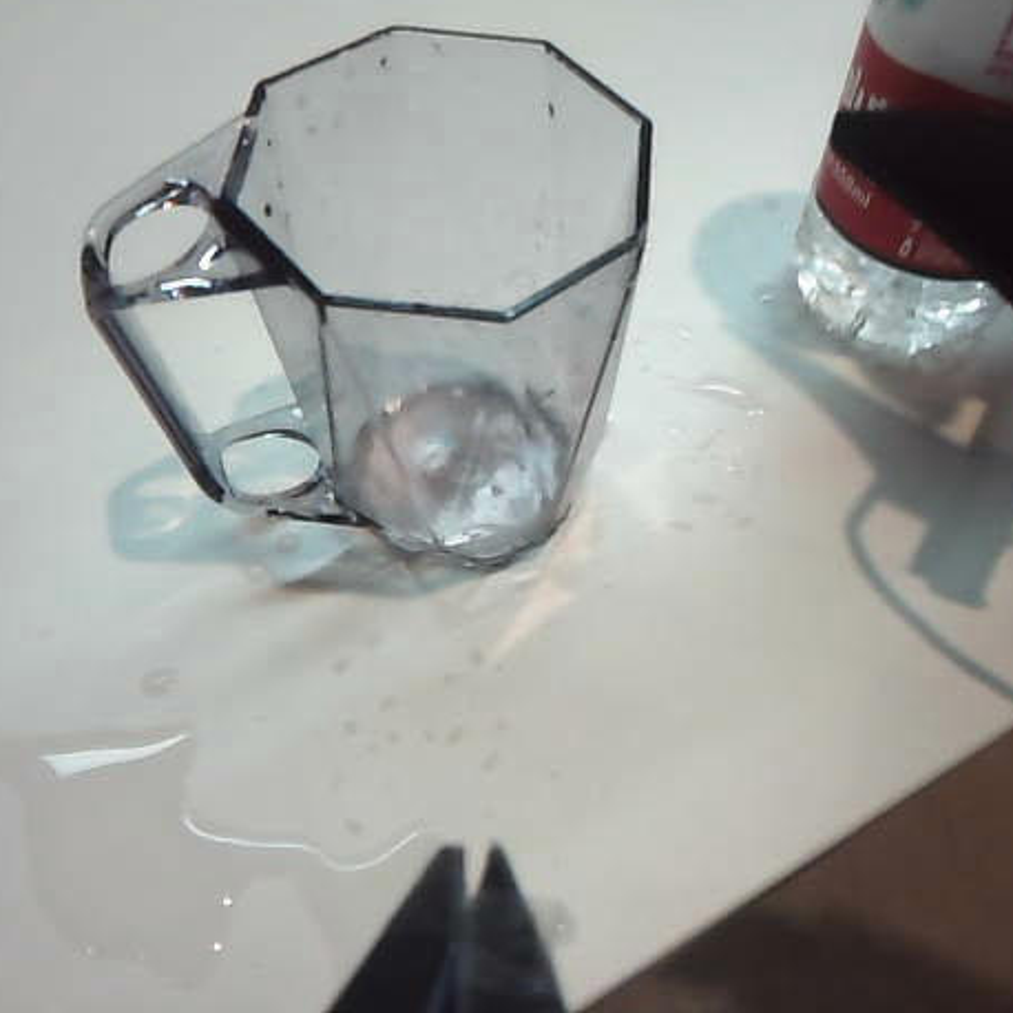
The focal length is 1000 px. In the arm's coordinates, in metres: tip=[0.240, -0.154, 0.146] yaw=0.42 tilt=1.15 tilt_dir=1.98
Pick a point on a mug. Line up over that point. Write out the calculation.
Mug: at (423, 308)
Spot straight below the gripper: below the picture
Error right in the picture ≈ -0.016 m
Error up in the picture ≈ 0.097 m
Picture right, in the arm's axes = (cos(yaw), sin(yaw)) = (cos(0.42), sin(0.42)) = (0.913, 0.408)
Picture up, in the arm's axes = (-sin(yaw), cos(yaw)) = (-0.408, 0.913)
Move = error right × picture right + error up × picture up = -0.016 × (0.913, 0.408) + 0.097 × (-0.408, 0.913) = (-0.054, 0.082) m
Goal = tip + move = (0.240, -0.154) + (-0.054, 0.082) = (0.186, -0.072) m
Length of the move = √((-0.054)² + 0.082²) = 0.098 m
Lined up already (within 0.02 m)? 0.098 ≥ 0.02, so no
